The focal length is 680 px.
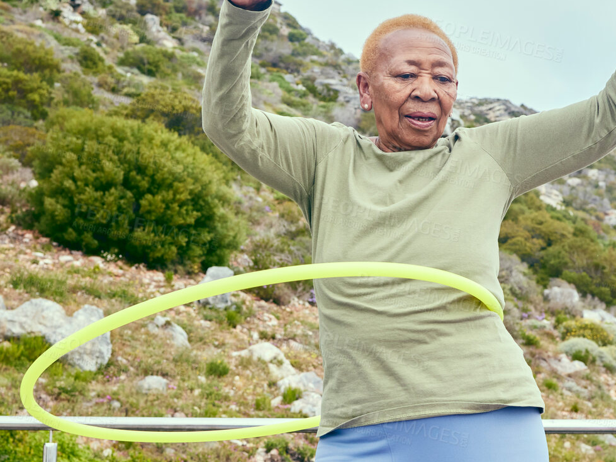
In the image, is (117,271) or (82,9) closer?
(117,271)

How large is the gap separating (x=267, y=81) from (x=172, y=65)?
306 centimetres

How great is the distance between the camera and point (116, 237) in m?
9.62

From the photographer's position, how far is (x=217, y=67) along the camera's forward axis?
4.22ft

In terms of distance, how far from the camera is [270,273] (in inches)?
48.8

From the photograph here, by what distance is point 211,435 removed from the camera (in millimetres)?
2107

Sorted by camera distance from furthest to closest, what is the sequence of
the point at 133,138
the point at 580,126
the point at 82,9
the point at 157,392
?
1. the point at 82,9
2. the point at 133,138
3. the point at 157,392
4. the point at 580,126

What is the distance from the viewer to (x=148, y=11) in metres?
27.8

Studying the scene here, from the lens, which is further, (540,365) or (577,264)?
(577,264)

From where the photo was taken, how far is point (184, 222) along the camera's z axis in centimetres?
971

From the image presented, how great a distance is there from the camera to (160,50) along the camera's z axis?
2260 cm

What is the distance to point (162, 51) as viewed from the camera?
886 inches

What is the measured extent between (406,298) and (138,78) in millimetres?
20271

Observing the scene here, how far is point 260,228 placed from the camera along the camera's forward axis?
12.1 m

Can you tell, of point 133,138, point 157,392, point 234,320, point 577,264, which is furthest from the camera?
point 577,264

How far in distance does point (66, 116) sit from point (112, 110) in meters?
1.72

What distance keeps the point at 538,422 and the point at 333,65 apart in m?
28.5

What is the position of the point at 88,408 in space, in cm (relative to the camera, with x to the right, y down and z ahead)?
(-200, 164, 654)

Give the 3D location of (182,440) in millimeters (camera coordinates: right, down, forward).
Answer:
(-372, 633, 2111)

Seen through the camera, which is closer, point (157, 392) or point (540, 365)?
point (157, 392)

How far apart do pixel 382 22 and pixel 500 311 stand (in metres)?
0.70

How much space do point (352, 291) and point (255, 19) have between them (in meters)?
0.53

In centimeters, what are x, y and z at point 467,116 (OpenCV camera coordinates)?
(601, -432, 2491)
